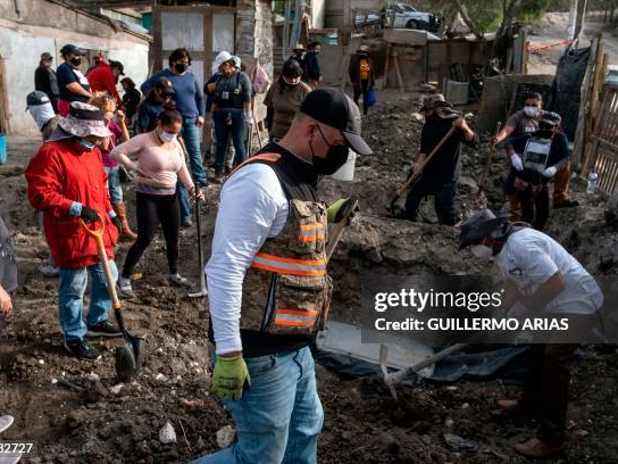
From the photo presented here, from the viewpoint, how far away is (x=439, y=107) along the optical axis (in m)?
6.44

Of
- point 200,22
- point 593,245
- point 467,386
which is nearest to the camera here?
point 467,386

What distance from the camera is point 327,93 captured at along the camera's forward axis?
7.18 ft

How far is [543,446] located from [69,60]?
265 inches

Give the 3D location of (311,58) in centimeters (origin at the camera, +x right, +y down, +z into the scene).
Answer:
(6, -375, 1215)

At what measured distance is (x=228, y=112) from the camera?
294 inches

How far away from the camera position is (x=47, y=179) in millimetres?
3598

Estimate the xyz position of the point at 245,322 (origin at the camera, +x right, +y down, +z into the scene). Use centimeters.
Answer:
(-24, 35, 215)

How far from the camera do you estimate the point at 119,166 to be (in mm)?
6663

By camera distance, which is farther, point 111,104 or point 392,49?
point 392,49

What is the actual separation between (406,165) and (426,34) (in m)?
10.0

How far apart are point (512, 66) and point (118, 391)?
1655cm

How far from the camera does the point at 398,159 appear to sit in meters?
10.7

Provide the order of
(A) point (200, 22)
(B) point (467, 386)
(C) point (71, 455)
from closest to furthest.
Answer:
(C) point (71, 455), (B) point (467, 386), (A) point (200, 22)

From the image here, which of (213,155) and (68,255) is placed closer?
(68,255)

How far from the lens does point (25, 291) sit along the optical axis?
514 centimetres

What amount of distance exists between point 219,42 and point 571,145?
269 inches

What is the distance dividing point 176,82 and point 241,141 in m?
1.20

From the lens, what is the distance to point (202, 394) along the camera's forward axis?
397 cm

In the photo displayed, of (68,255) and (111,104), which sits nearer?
(68,255)

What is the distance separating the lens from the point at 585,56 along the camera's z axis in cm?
1083

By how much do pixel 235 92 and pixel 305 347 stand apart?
5603 millimetres

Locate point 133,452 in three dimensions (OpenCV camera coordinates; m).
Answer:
(-1.04, 1.30, 3.30)
